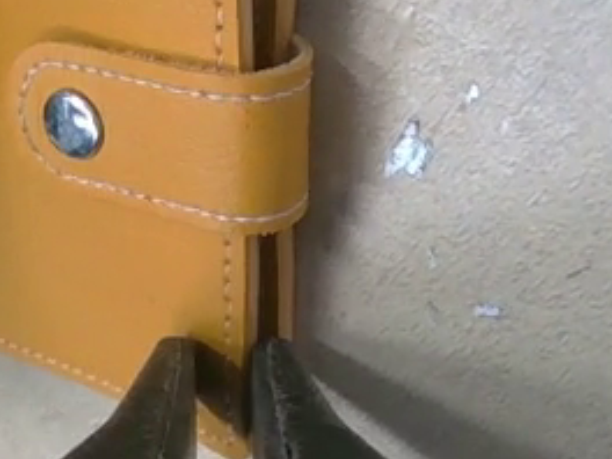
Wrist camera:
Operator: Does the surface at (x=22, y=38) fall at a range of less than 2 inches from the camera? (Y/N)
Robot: N
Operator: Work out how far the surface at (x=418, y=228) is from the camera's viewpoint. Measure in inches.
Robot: ~5.3 inches
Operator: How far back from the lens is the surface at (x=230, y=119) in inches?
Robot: ~4.9 inches
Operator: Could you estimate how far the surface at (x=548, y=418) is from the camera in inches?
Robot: ~5.2 inches
